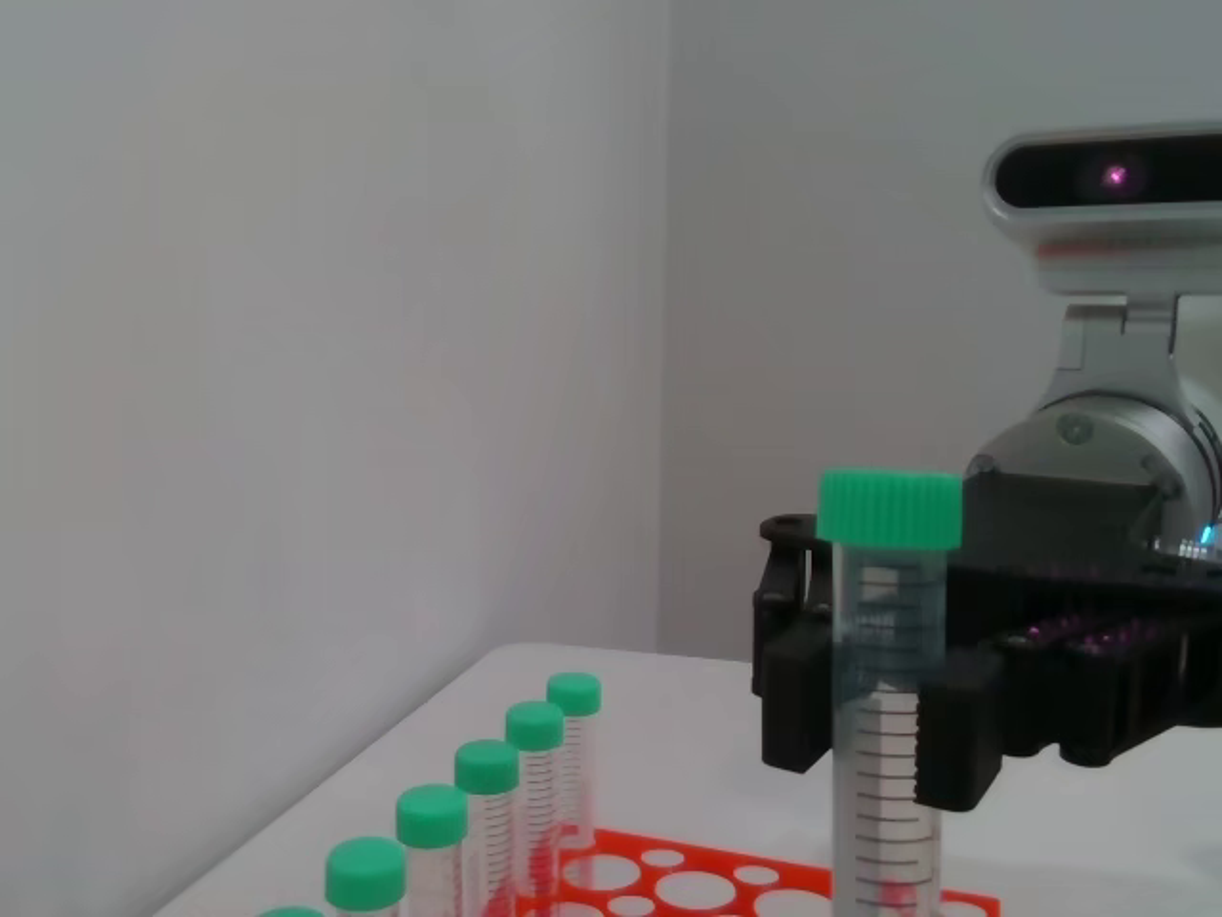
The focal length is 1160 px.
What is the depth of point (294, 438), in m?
0.600
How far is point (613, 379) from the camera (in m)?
1.021
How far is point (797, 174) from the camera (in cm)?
107.9
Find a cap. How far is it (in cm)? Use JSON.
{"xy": [367, 868], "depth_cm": 31.2}
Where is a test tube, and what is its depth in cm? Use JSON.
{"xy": [430, 812], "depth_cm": 34.3}
